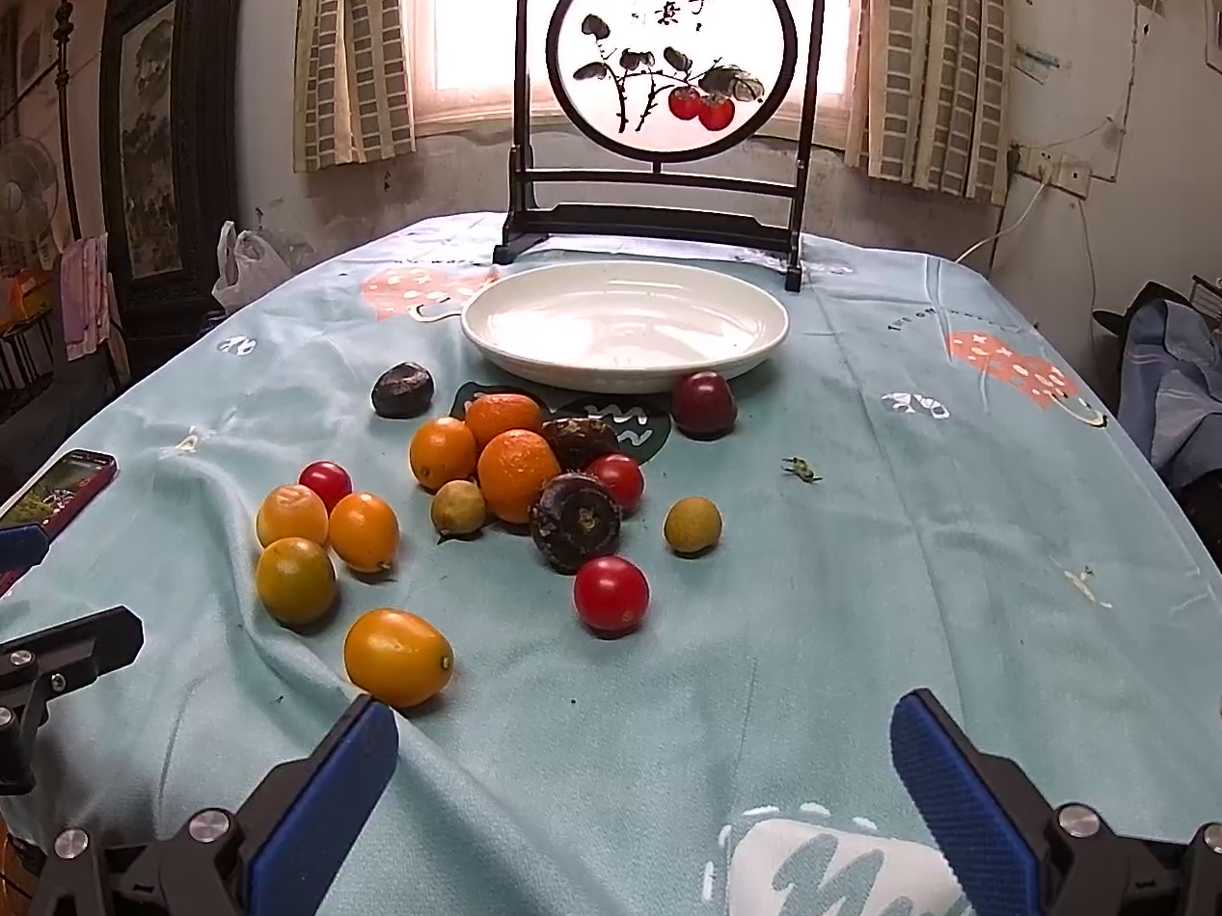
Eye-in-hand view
Prompt: Is the red tomato at (609,588) more than 2 inches in width?
1. Yes
2. No
Response: 2.

Prompt: How do the white plate and the red tomato at (609,588) compare, which is closer to the camera?
1. the red tomato
2. the white plate
Response: 1.

